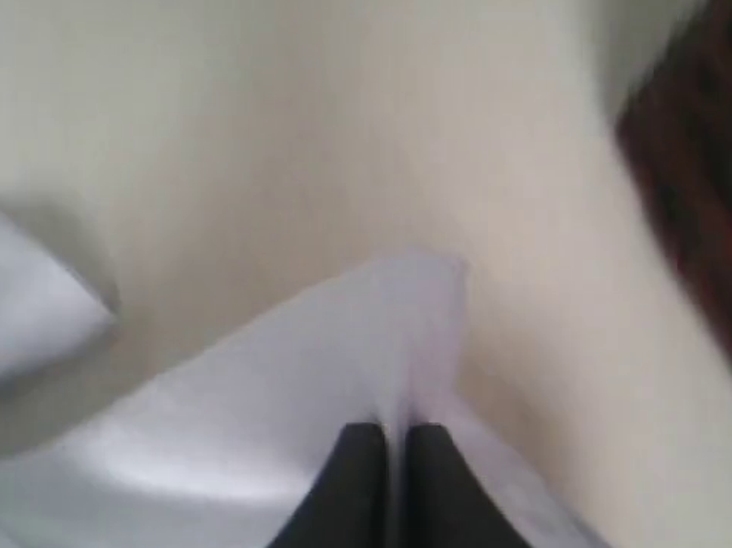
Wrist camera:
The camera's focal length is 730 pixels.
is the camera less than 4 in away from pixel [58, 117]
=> no
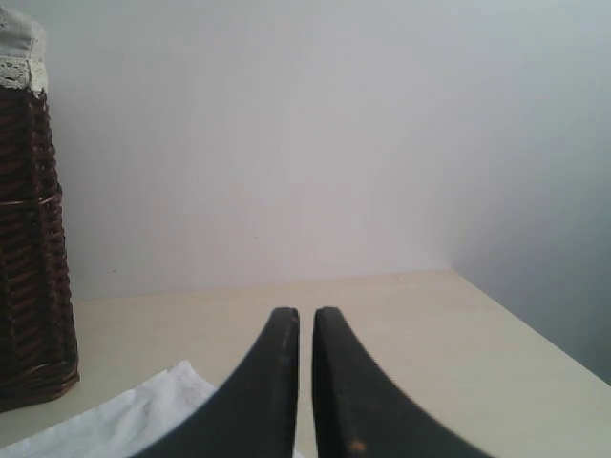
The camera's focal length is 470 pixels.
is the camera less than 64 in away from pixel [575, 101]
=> yes
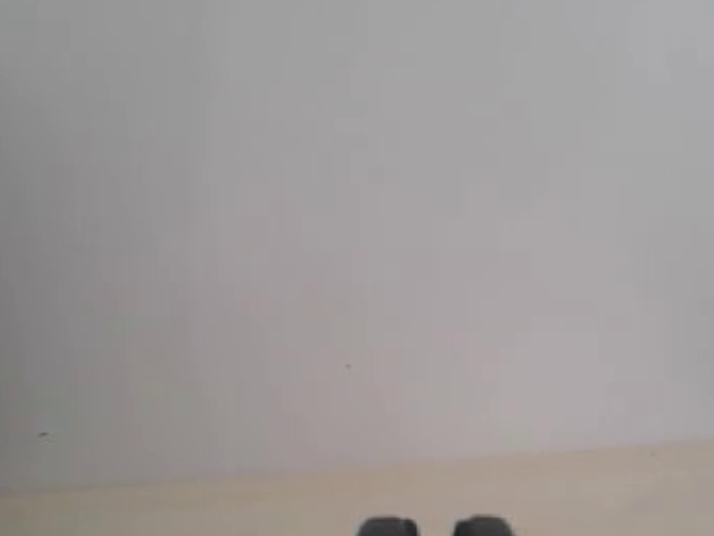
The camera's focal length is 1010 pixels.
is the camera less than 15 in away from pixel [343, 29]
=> no
